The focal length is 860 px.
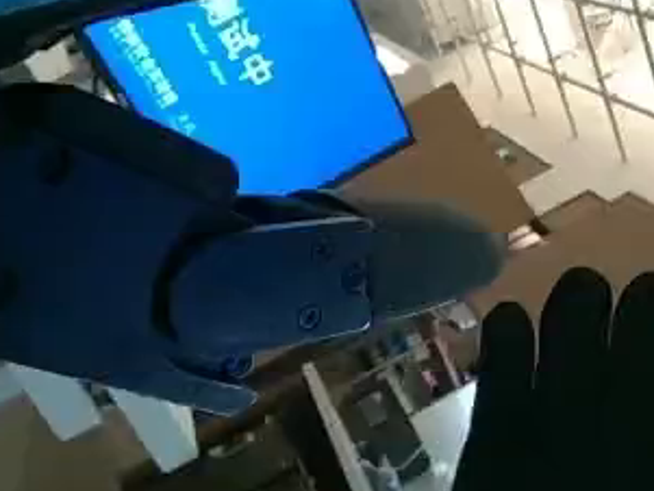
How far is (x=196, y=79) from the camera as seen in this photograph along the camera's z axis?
3.594 ft

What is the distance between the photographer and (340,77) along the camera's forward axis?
1.171 m

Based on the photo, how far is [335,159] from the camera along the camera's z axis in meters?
1.221

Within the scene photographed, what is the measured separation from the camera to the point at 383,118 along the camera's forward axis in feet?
4.011

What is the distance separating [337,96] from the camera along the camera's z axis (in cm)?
118.2
